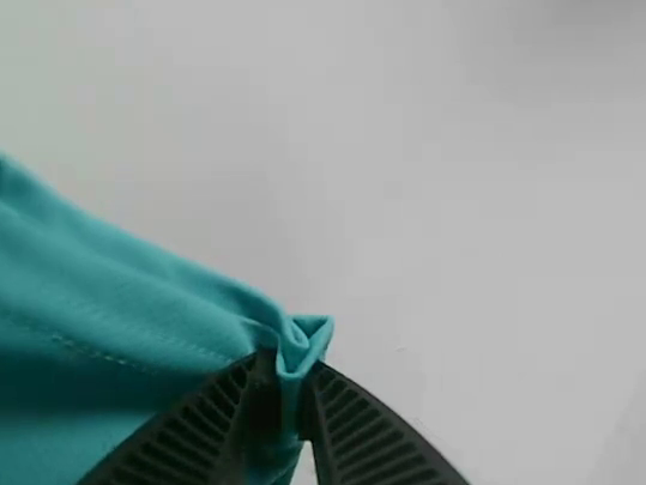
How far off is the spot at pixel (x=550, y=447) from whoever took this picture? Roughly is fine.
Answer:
29 cm
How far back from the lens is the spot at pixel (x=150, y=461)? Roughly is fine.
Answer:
9 cm
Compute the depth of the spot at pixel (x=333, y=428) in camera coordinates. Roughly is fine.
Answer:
10 cm
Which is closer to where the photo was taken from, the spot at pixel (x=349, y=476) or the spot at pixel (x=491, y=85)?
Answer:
The spot at pixel (x=349, y=476)
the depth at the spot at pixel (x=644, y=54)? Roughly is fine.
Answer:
33 cm
